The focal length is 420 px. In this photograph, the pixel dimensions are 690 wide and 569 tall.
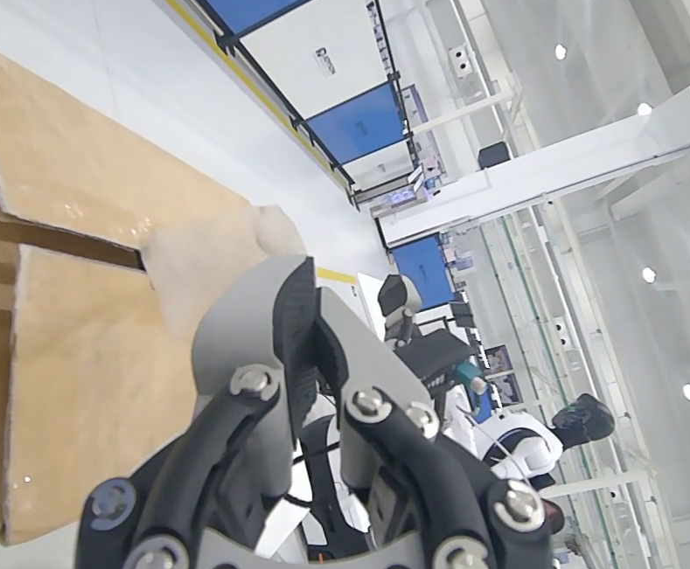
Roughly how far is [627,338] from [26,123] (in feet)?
24.010

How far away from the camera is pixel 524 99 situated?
616.2cm

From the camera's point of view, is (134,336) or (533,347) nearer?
(134,336)

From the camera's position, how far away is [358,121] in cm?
460.3

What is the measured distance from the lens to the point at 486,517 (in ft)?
0.235

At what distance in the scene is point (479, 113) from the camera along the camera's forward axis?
6.307 m

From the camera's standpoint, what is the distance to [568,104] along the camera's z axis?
5.911 m

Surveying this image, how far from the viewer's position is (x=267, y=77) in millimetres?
3500

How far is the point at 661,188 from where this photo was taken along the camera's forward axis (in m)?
5.326

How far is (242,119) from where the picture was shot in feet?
9.777

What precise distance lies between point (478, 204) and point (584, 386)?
10.810 feet

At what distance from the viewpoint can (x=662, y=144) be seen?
14.839ft

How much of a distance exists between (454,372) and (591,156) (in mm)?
6115

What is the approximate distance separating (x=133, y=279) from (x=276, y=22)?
3.330 metres

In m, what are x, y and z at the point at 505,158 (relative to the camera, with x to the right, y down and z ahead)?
(2.352, -1.845, 6.311)

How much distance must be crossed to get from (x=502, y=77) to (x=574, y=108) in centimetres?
110.9

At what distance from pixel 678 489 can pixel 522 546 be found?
7.877 meters

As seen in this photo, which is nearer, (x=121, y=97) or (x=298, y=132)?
(x=121, y=97)

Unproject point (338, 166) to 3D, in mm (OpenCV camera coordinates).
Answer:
(-88, -1561, 5559)

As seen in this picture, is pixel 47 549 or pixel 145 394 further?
pixel 47 549

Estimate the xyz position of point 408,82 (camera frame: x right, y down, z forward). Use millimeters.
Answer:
(885, -2813, 5898)

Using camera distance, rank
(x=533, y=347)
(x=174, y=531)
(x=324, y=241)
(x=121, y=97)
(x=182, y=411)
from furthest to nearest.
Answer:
(x=533, y=347) > (x=324, y=241) > (x=121, y=97) > (x=182, y=411) > (x=174, y=531)

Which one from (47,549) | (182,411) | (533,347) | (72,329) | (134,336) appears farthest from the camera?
(533,347)
